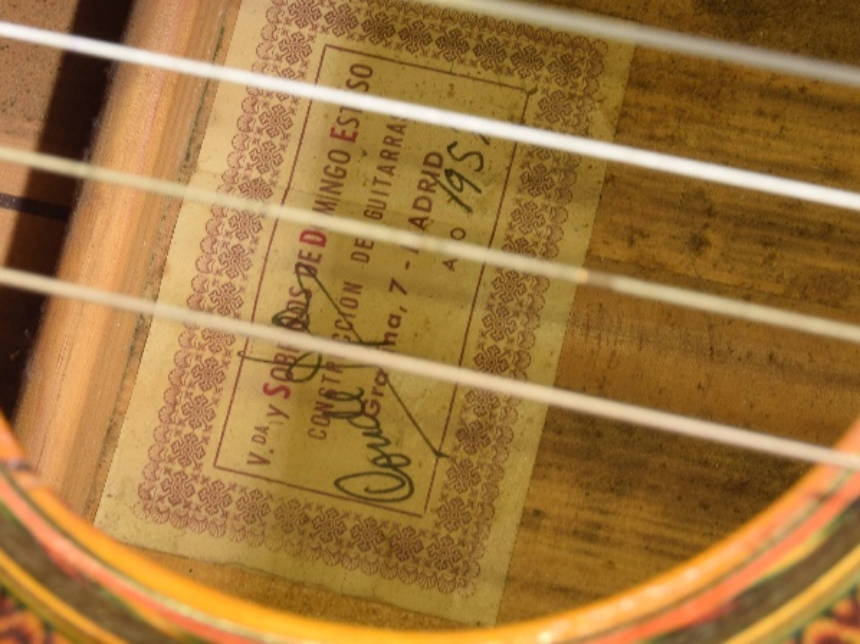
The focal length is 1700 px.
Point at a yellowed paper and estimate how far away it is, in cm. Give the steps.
Position in the image: (327, 416)
Edge pixels: (286, 577), (447, 13)
Apparent size = sqrt((447 - 286)^2 + (577 - 13)^2) = 587 px
Real size ≈ 6.8 cm
Depth = focal length * real size / apparent size = 1700 * 6.8 / 587 = 19.7 cm
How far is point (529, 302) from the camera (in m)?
0.196
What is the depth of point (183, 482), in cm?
19.6
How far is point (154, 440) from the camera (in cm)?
19.7
